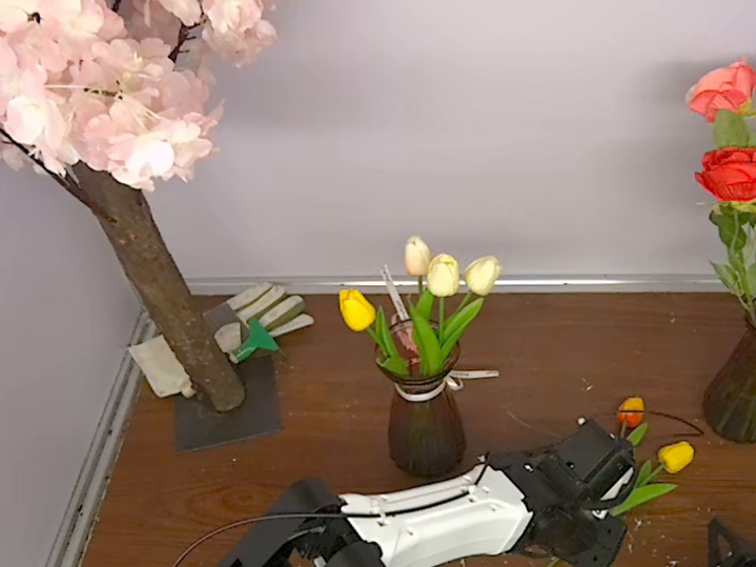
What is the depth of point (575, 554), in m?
0.808
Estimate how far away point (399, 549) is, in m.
0.530
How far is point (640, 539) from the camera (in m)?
0.952
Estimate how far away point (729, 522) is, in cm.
97.2
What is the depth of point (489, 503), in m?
0.621
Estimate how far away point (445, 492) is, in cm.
60.2
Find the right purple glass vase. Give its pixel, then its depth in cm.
(744, 397), 97.8 cm
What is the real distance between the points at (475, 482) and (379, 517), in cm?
11.7
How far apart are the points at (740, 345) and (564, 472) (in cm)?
37.3
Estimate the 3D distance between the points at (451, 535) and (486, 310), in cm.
33.2
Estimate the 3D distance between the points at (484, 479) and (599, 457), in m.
0.130
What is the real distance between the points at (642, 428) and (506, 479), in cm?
41.2
